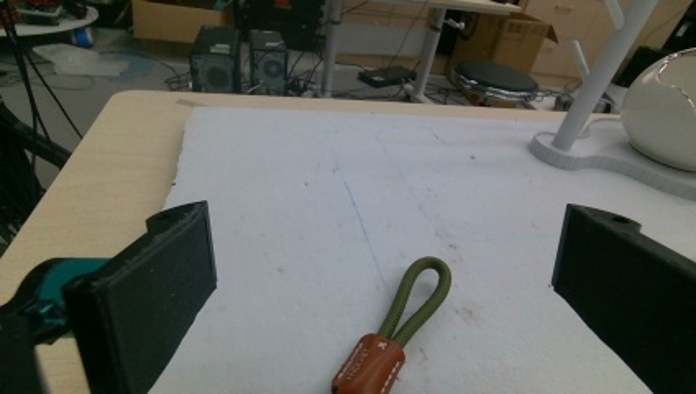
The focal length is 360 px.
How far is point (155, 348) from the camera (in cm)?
6.5
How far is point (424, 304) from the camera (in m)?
0.20
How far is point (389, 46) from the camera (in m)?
2.25
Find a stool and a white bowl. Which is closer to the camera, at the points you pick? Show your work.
Stool: at (491, 79), depth ≈ 125.0 cm
White bowl: at (659, 109), depth ≈ 36.4 cm
Depths: 36.4 < 125.0
Closer: white bowl
